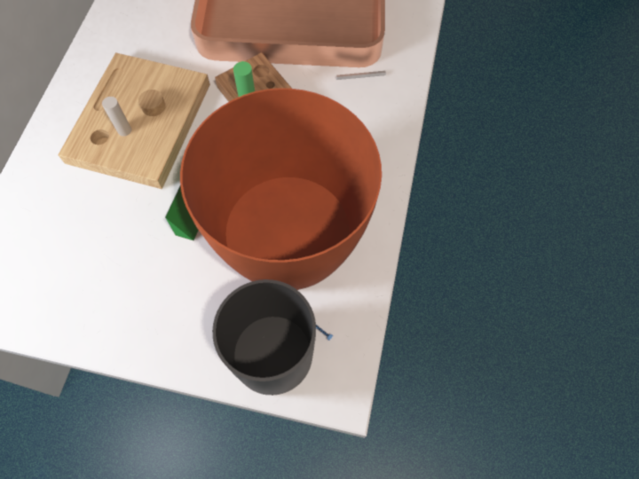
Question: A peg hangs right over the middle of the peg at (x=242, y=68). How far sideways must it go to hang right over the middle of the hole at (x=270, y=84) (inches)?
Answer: 1.4 inches

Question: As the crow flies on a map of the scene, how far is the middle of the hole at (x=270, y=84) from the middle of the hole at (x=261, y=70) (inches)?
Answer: 1.1 inches

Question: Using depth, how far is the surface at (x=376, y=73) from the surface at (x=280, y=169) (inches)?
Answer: 8.2 inches

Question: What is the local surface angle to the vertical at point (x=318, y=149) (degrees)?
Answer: 10 degrees

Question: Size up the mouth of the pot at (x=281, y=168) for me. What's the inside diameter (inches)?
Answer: 7.5 inches

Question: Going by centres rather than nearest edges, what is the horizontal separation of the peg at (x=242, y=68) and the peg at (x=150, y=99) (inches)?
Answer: 4.8 inches

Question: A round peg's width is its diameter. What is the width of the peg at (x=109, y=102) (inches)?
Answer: 0.7 inches

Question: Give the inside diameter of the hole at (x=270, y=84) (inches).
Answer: 0.5 inches

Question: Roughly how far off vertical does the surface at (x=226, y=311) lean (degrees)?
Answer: 1 degree

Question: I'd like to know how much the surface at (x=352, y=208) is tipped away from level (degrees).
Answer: 77 degrees

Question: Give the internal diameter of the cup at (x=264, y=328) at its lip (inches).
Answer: 3.5 inches

